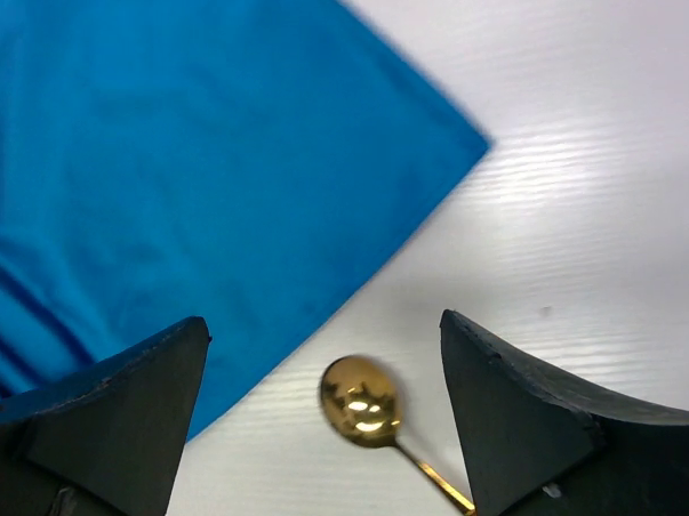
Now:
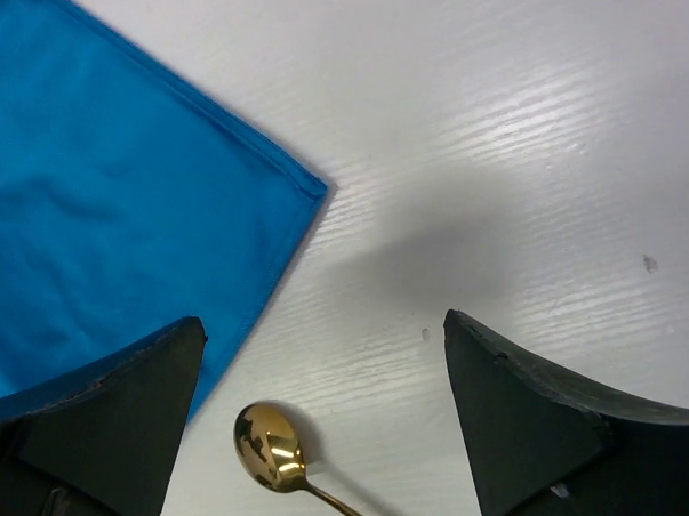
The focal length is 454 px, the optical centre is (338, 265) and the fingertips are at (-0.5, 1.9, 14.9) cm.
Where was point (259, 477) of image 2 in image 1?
[342, 431]
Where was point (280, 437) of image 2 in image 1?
[369, 394]
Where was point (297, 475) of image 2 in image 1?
[386, 432]
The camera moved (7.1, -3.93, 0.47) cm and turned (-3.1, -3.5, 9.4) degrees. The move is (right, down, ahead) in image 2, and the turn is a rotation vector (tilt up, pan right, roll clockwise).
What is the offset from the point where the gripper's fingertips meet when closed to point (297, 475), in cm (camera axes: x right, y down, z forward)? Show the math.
Same point in image 1: (386, 432)
Lens distortion: small
With the camera's turn undone = (386, 432) rotated by (3.1, 3.5, -9.4) degrees = (438, 394)
Shift in x = 438 - 297 = 141 px
Pixels from centre = 438 - 338 = 100 px
Depth = (focal length * move right - pixels from centre * move ahead) / shift = (454 * 7.1 - 100 * 0.47) / 141 = (3223.4 - 47) / 141 = 3176.4 / 141 = 22.5 cm
Right of the camera = (x - centre x) * depth / focal length = (297 - 338) * 22.5 / 454 = -2.0 cm
Down from the camera = (y - centre y) * depth / focal length = (475 - 265) * 22.5 / 454 = 10.4 cm
Offset = (right, down, depth) - fingertips = (-2.0, 10.4, 22.5) - (-0.5, 1.9, 14.9) = (-1.5, 8.5, 7.6) cm
Would closing now pinch that exact spot? no
